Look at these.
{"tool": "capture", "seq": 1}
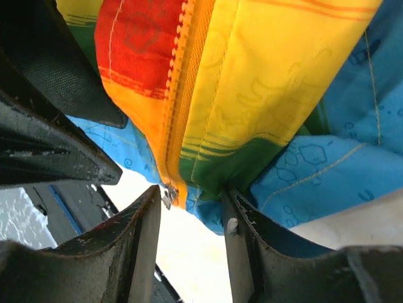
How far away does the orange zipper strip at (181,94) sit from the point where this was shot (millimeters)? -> 93
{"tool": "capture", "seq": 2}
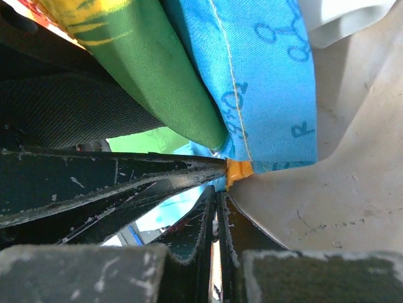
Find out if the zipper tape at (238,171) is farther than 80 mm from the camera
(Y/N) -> Y
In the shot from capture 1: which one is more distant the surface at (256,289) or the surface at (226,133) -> surface at (226,133)
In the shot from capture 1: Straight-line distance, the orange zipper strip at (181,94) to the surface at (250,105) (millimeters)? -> 24
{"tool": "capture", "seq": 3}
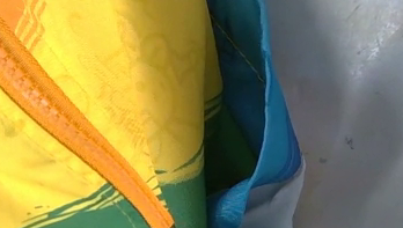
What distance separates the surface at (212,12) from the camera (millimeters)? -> 129
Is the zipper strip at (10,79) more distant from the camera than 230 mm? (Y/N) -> N
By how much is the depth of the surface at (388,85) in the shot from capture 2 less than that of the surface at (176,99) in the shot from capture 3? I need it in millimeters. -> 48
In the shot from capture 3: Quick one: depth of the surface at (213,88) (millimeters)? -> 129
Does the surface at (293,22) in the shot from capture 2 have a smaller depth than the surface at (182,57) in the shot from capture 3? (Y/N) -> Y
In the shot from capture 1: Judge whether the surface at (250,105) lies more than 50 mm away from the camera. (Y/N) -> Y
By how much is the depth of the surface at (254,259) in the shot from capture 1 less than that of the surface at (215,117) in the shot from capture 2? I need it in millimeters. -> 27
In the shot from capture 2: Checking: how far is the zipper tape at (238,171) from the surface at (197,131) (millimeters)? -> 38
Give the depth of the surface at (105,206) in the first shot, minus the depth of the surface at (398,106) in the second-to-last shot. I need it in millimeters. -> 165
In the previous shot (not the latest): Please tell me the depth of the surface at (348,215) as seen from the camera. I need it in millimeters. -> 90
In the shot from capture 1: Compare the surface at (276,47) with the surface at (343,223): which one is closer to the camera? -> surface at (276,47)
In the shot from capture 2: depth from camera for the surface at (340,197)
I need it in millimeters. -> 91
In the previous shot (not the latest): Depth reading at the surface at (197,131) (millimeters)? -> 94
